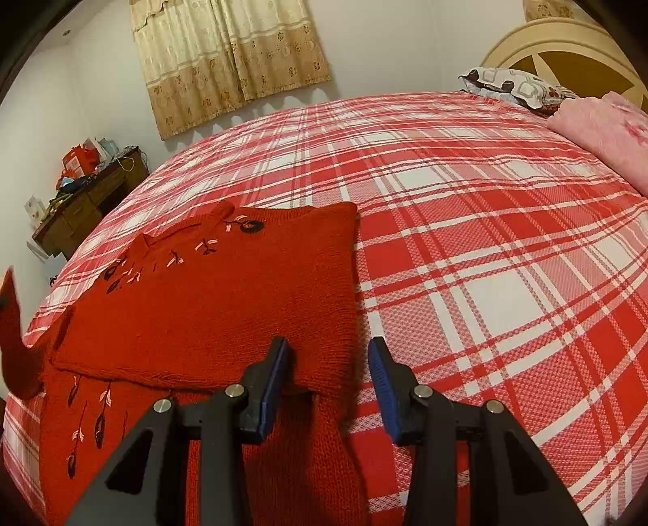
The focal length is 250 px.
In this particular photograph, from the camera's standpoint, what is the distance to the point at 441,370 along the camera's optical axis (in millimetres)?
103

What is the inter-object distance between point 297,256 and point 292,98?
2.149 meters

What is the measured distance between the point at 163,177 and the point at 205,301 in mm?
633

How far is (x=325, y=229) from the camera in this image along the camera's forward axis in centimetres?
21.0

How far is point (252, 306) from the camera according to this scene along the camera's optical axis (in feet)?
0.521

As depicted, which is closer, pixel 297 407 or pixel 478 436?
pixel 478 436

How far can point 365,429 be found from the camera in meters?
0.095

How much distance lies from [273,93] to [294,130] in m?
1.616

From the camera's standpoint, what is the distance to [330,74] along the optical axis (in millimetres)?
1546

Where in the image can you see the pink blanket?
(608, 134)

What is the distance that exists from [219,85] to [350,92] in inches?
44.12

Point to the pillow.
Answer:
(514, 85)

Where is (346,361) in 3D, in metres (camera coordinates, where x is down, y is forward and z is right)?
(0.044, 0.121, 0.011)

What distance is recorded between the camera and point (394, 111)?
0.515 metres

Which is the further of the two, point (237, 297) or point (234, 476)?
point (237, 297)

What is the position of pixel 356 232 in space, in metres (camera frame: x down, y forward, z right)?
(-0.035, 0.193, 0.025)

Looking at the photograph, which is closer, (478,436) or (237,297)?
(478,436)

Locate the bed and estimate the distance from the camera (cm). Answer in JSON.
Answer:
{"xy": [486, 243], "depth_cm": 15.3}

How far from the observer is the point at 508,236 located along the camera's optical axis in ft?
0.499

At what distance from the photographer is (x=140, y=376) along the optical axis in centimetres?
12.2
